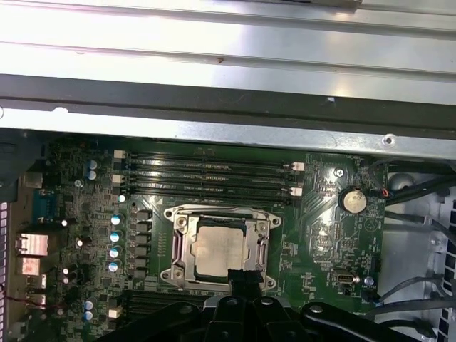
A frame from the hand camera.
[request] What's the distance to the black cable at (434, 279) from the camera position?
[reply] 0.258 meters
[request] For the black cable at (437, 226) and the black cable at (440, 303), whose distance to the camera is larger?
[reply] the black cable at (437, 226)
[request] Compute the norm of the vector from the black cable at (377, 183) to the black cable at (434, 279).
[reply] 0.108 meters
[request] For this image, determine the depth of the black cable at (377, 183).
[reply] 0.247 meters
